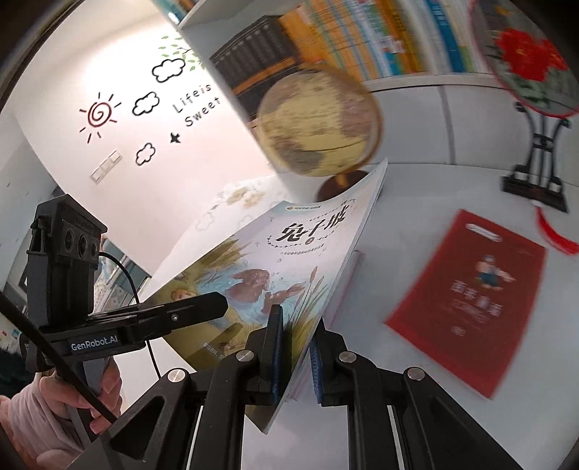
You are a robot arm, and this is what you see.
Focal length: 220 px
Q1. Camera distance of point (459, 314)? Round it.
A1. I'd estimate 20 centimeters.

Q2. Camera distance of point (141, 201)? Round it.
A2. I'd estimate 124 centimeters.

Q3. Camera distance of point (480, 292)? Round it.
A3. I'd estimate 20 centimeters.

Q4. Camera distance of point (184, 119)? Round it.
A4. I'd estimate 132 centimeters.

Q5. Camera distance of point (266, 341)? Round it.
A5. I'd estimate 9 centimeters.

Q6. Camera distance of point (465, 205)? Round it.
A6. I'd estimate 28 centimeters.

